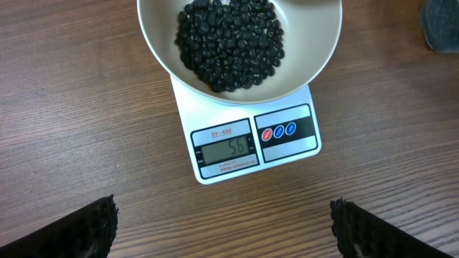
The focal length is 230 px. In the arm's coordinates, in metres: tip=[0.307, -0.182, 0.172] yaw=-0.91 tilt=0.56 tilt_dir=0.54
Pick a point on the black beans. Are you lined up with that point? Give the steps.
Black beans: at (229, 43)
Spot straight below the gripper: (217, 175)
Gap right in the picture ≈ 0.008 m
Gap up in the picture ≈ 0.137 m
Picture right, in the arm's axes = (cos(yaw), sin(yaw)) = (cos(-0.91), sin(-0.91)) = (0.614, -0.790)
Picture up, in the arm's axes = (-sin(yaw), cos(yaw)) = (0.790, 0.614)
Move = gap right × picture right + gap up × picture up = 0.008 × (0.614, -0.790) + 0.137 × (0.790, 0.614) = (0.113, 0.078) m
Target = tip + move = (0.307, -0.182) + (0.113, 0.078) = (0.420, -0.104) m
Distance to move = √(0.113² + 0.078²) = 0.137 m
Lined up (within 0.02 m)? 0.137 ≥ 0.02, so no
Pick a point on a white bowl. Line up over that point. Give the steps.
White bowl: at (315, 49)
Spot straight below the gripper: (217, 175)
Gap right in the picture ≈ 0.085 m
Gap up in the picture ≈ 0.119 m
Picture right, in the arm's axes = (cos(yaw), sin(yaw)) = (cos(-0.91), sin(-0.91)) = (0.614, -0.790)
Picture up, in the arm's axes = (-sin(yaw), cos(yaw)) = (0.790, 0.614)
Move = gap right × picture right + gap up × picture up = 0.085 × (0.614, -0.790) + 0.119 × (0.790, 0.614) = (0.146, 0.006) m
Target = tip + move = (0.307, -0.182) + (0.146, 0.006) = (0.453, -0.176) m
Distance to move = √(0.146² + 0.006²) = 0.146 m
Lined up to begin with (within 0.02 m)? 0.146 ≥ 0.02, so no
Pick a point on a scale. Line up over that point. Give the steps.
Scale: at (214, 114)
Spot straight below the gripper: (217, 175)
Gap right in the picture ≈ -0.005 m
Gap up in the picture ≈ 0.067 m
Picture right, in the arm's axes = (cos(yaw), sin(yaw)) = (cos(-0.91), sin(-0.91)) = (0.614, -0.790)
Picture up, in the arm's axes = (-sin(yaw), cos(yaw)) = (0.790, 0.614)
Move = gap right × picture right + gap up × picture up = -0.005 × (0.614, -0.790) + 0.067 × (0.790, 0.614) = (0.050, 0.045) m
Target = tip + move = (0.307, -0.182) + (0.050, 0.045) = (0.357, -0.137) m
Distance to move = √(0.050² + 0.045²) = 0.067 m
Lined up to begin with (within 0.02 m)? 0.067 ≥ 0.02, so no
